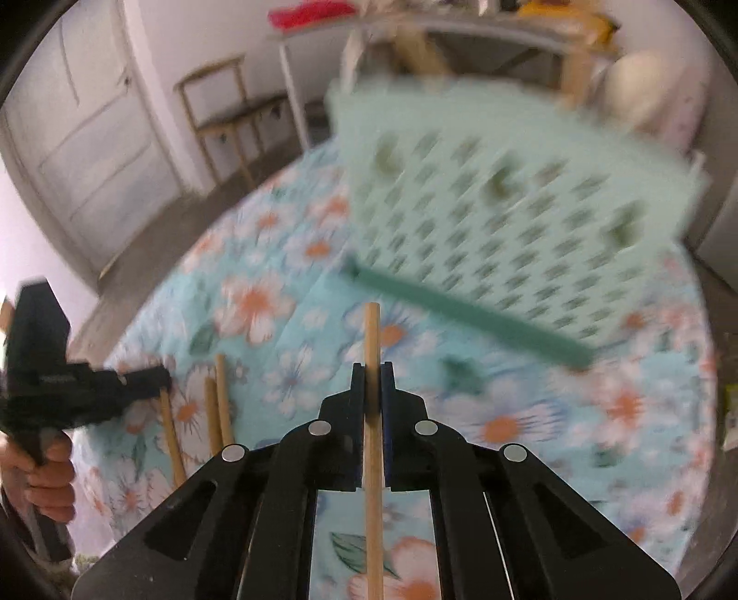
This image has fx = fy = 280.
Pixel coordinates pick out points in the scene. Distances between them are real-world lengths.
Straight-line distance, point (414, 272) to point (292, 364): 9.8 centimeters.
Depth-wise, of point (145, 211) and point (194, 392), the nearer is point (194, 392).
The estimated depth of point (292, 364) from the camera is 17.4 centimeters.
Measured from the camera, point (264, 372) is 17.2 centimeters away.
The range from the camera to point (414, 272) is 17.6 centimeters.
